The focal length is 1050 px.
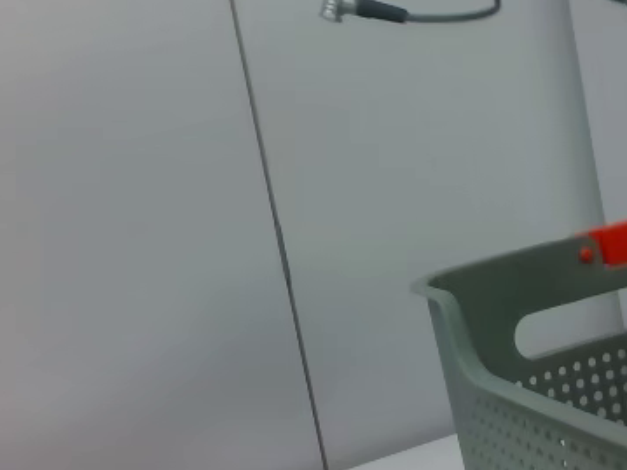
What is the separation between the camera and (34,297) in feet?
2.751

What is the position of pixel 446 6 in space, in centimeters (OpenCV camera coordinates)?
(11.5, -19.9, 91.0)

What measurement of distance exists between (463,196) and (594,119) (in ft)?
0.434

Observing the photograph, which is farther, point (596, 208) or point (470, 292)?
point (596, 208)

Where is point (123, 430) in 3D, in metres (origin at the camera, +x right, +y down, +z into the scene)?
(-0.152, 0.157, 0.867)

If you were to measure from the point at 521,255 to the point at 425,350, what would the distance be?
0.339 metres

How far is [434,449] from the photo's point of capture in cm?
90.1

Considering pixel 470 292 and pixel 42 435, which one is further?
pixel 42 435

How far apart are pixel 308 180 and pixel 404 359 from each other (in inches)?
7.08

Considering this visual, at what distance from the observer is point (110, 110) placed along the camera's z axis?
0.842 m

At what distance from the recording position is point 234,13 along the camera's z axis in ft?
2.834

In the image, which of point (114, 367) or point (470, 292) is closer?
point (470, 292)

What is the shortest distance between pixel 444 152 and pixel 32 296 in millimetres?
363

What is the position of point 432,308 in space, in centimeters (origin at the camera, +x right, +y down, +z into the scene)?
(6.1, 3.8, 54.2)

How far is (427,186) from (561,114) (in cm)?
14.4

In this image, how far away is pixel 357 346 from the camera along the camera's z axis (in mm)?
916

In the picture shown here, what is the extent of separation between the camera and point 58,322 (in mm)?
845

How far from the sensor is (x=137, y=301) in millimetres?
861

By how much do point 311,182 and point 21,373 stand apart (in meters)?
0.275

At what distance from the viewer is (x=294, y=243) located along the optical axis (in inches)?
35.20

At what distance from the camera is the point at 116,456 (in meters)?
0.868
